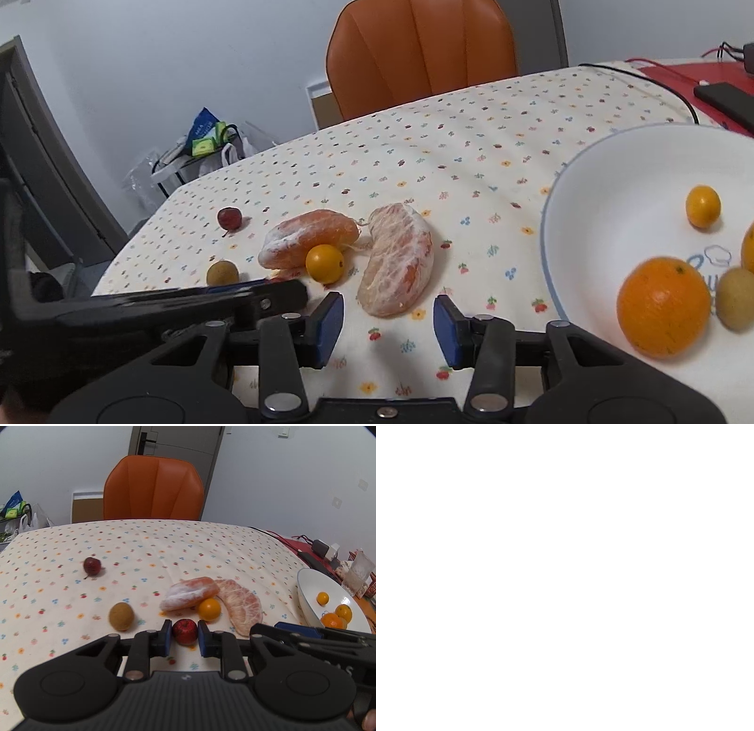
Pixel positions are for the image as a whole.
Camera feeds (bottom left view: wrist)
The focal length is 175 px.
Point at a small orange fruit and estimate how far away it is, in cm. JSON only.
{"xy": [209, 609], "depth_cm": 18.0}
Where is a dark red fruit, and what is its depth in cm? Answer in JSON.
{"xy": [92, 565], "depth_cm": 19.8}
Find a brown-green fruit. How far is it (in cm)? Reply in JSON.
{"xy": [121, 616], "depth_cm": 15.1}
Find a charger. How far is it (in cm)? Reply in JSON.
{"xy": [320, 548], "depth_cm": 49.2}
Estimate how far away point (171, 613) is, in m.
0.189
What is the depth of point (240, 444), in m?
1.128
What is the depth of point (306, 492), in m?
0.730
